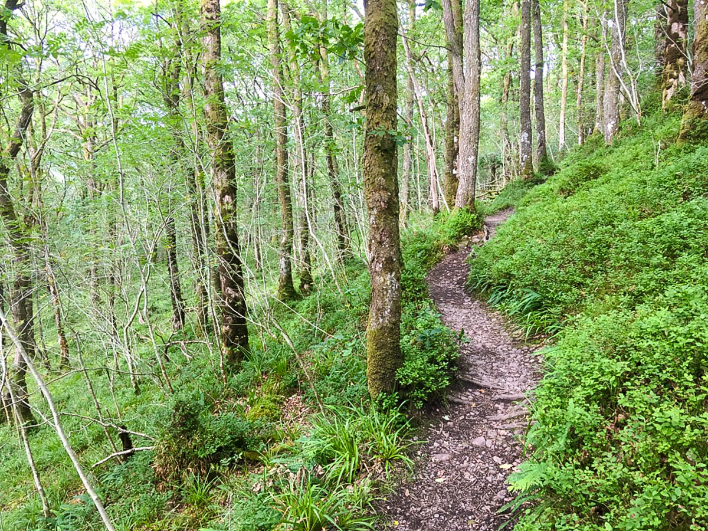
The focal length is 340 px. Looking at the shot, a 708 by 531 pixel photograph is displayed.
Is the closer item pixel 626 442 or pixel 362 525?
pixel 626 442

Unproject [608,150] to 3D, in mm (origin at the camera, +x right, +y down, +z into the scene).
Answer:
(6883, -3119, 9273)

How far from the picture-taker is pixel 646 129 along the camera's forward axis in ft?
28.0

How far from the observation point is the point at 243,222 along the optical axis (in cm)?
779

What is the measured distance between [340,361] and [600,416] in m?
3.12

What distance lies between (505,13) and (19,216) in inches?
867

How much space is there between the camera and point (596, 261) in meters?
4.80

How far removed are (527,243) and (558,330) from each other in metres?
2.30

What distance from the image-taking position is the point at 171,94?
565 centimetres

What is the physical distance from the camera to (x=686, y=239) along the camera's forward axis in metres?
3.94

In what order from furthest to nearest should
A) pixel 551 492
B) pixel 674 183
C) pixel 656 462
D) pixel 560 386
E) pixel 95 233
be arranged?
pixel 95 233 → pixel 674 183 → pixel 560 386 → pixel 551 492 → pixel 656 462

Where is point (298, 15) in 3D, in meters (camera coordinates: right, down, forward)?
(-1.48, -6.70, 9.20)

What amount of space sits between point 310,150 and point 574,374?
5.69m

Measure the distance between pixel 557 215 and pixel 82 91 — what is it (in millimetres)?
14096

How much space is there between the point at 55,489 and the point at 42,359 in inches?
78.8

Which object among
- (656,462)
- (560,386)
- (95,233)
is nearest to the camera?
(656,462)

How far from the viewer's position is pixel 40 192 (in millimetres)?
5566

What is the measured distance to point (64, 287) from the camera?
534 centimetres

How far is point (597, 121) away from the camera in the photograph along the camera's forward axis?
1772cm

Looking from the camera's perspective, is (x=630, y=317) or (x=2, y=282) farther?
(x=2, y=282)

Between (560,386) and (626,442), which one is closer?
(626,442)

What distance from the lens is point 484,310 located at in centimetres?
606

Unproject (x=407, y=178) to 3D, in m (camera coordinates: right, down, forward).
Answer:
(2.33, -3.79, 14.94)
